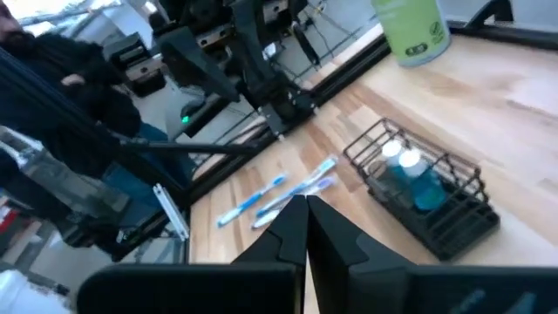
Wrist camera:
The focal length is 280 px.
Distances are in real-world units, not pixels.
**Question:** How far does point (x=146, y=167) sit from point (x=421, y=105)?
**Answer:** 60.6 cm

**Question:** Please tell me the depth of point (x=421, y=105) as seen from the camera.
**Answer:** 49.8 cm

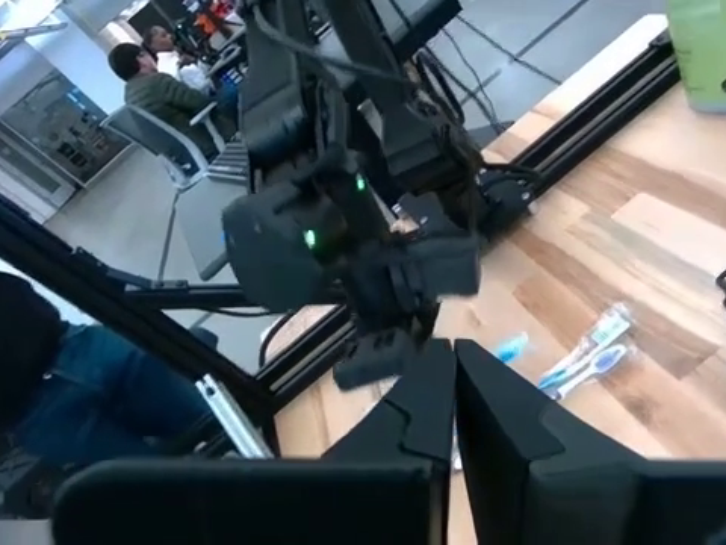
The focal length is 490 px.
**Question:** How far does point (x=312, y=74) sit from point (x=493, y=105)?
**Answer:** 247.4 cm

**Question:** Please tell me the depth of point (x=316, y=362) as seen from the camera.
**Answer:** 62.5 cm

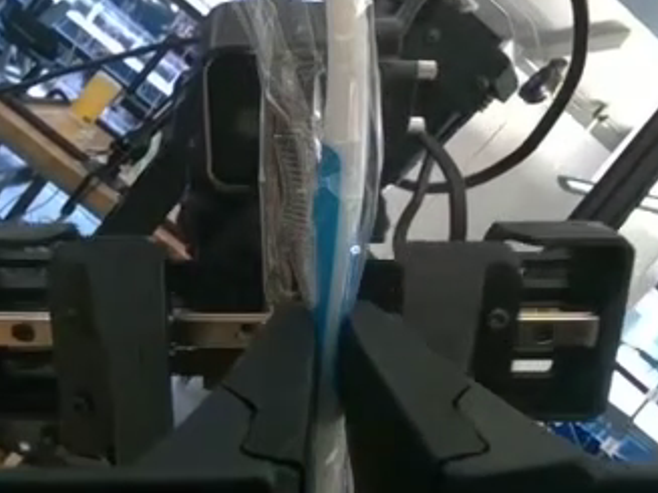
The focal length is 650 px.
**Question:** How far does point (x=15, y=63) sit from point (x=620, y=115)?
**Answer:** 354.8 cm

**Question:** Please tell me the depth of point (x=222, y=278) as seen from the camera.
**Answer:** 18.0 cm

